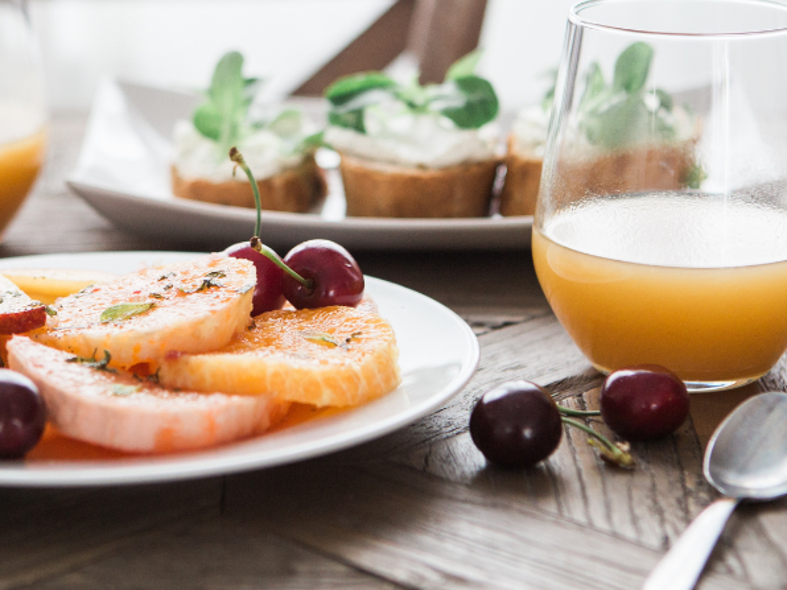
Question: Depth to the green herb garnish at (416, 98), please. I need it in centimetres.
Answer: Approximately 69.8 centimetres.

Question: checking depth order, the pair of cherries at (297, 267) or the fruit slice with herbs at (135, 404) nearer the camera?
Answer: That would be the fruit slice with herbs.

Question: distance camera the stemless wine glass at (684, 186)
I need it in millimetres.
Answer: Roughly 500 millimetres.

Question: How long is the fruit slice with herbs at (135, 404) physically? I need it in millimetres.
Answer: Roughly 63 millimetres.

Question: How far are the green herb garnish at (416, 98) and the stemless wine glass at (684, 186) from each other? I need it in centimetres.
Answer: Roughly 21.1 centimetres.

